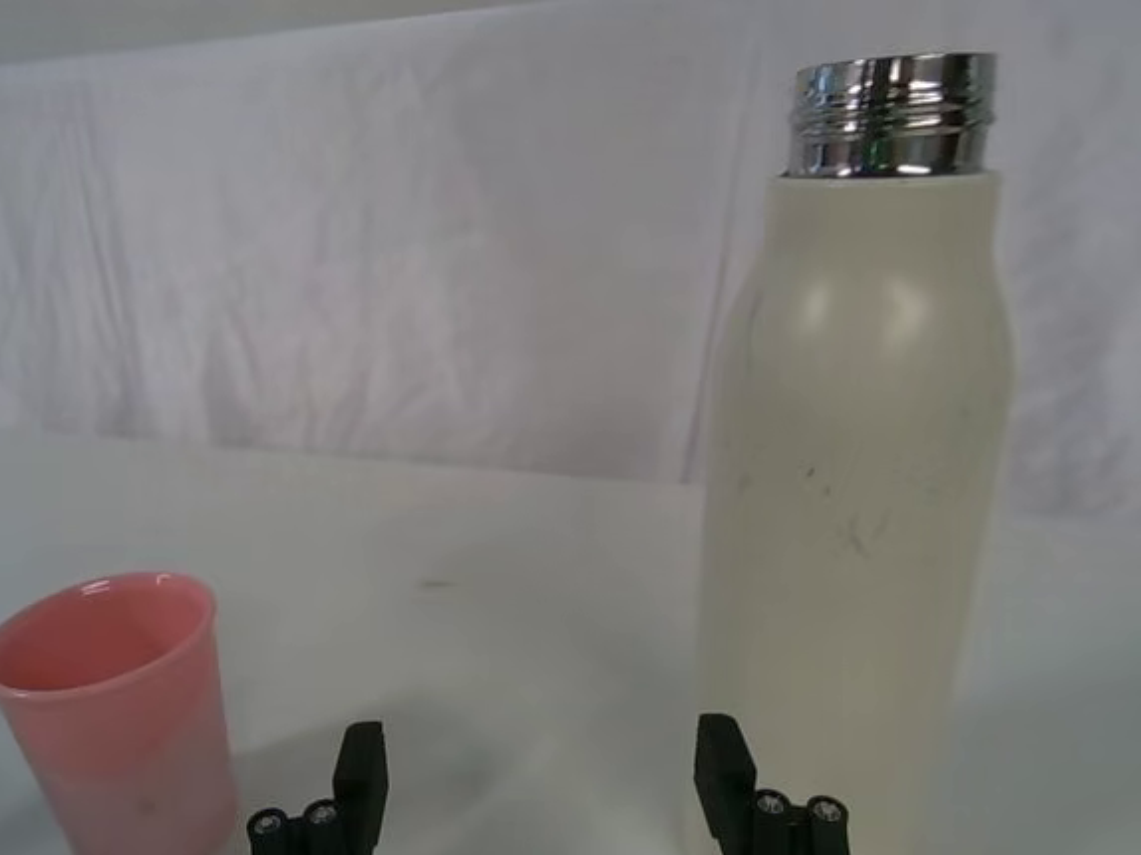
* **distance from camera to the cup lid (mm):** 220
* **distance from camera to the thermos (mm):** 168
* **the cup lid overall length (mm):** 101
